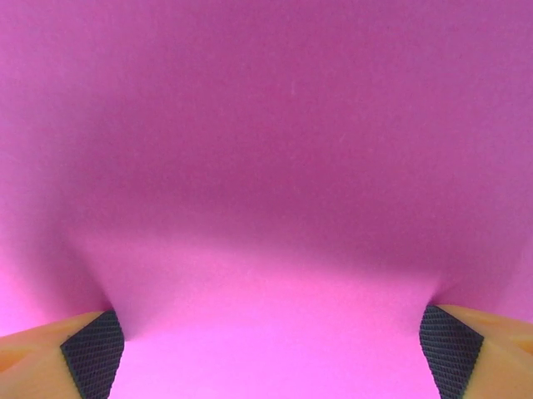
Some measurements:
tell me up or down in the wrist image to point at the pink paper near x=266, y=166
up

